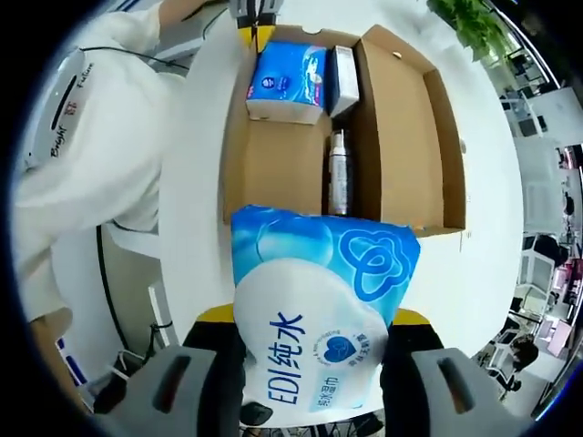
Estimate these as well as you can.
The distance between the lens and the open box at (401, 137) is 7.8 in.
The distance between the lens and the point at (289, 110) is 8.6 in.
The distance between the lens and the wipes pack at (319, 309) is 2.5 in.
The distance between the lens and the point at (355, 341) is 2.6 in.
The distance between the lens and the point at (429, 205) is 8.8 in.
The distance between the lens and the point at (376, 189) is 7.5 in.
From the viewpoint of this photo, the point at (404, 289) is 2.6 in away.
